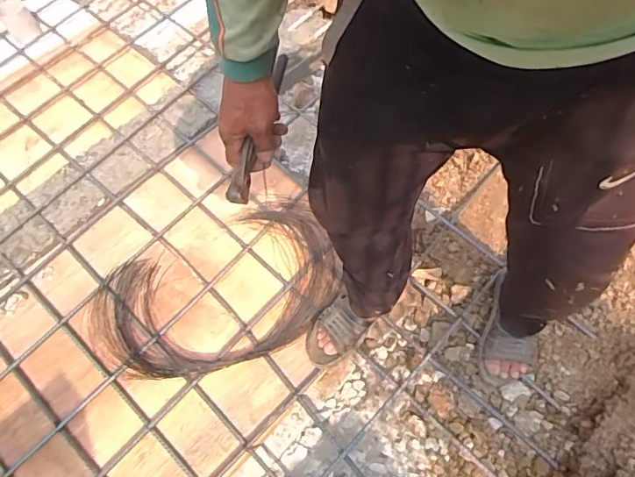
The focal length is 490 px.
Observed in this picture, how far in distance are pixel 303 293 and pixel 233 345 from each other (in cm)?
19.8

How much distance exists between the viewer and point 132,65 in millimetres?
1542

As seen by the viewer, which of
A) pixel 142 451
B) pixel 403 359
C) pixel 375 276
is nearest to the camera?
pixel 375 276

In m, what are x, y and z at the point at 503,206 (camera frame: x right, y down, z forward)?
(0.464, -0.080, 1.218)

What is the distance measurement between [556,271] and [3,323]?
1.186 metres

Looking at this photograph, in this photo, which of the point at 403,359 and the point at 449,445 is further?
the point at 403,359

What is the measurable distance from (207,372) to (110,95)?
3.166ft

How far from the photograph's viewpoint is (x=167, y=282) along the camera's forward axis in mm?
1183

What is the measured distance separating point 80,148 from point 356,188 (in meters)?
1.068

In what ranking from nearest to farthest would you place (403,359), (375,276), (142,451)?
1. (375,276)
2. (142,451)
3. (403,359)

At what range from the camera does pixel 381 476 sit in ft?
3.320

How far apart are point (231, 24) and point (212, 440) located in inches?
33.12

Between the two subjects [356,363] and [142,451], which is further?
[356,363]

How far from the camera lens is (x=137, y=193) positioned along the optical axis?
1293mm

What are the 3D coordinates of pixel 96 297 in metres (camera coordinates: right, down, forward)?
(-0.526, 0.141, 1.166)

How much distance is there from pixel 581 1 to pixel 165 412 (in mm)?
1030

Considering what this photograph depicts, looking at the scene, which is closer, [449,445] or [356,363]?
[449,445]

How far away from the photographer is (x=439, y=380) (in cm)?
108.9

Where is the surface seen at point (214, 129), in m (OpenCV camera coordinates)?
(-0.290, -0.307, 1.377)

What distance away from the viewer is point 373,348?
45.08 inches

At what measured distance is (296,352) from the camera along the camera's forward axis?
42.85 inches

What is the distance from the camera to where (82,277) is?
119.8 centimetres

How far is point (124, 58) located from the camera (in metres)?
1.546
